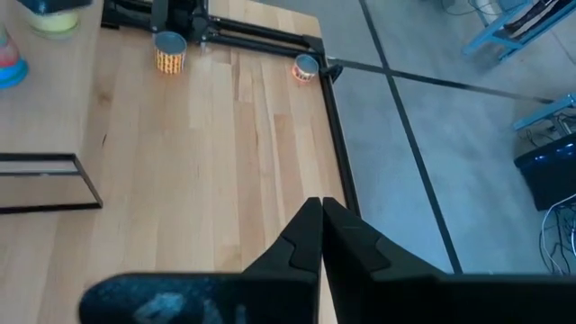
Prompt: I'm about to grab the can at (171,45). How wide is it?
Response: 6.0 centimeters

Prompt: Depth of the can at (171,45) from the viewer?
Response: 60.1 centimeters

